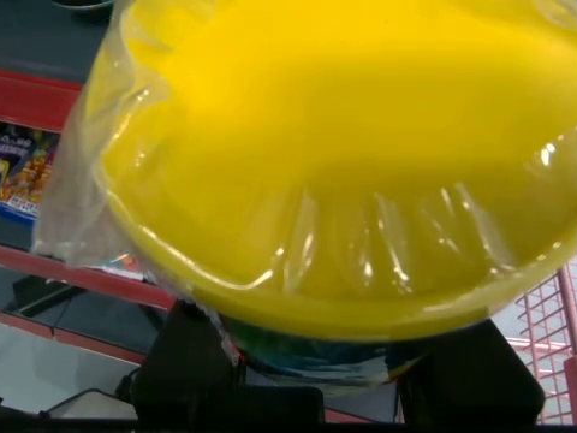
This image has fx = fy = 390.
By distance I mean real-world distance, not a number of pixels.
distance from the spot at pixel (17, 205) to the spot at pixel (48, 59)	48.4 centimeters
straight-line distance the spot at pixel (22, 67) to the spot at pixel (55, 340)	101.3 centimeters
measured distance the spot at pixel (34, 284) to the spot at pixel (71, 345)	19.8 centimeters
deeper of the spot at pixel (34, 284) and the spot at pixel (17, 205)	the spot at pixel (34, 284)
the spot at pixel (48, 59) depth from viewpoint	29.8 centimeters
the spot at pixel (96, 307) camera distance	101.5 centimeters
